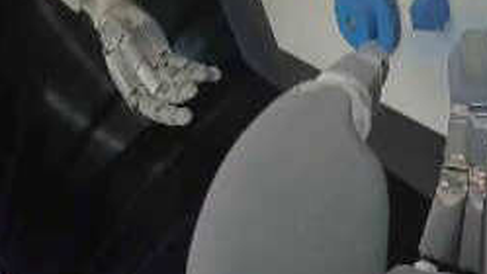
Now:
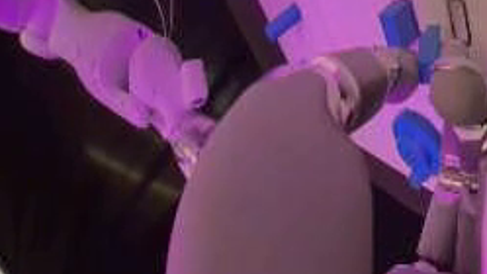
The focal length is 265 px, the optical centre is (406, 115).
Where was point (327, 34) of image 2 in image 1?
out of view
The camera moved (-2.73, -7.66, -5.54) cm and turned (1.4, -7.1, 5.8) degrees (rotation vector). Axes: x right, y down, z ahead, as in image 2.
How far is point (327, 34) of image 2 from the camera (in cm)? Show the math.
In image 1: out of view, so can't triangulate
Depth by eye ≈ 24.6 cm
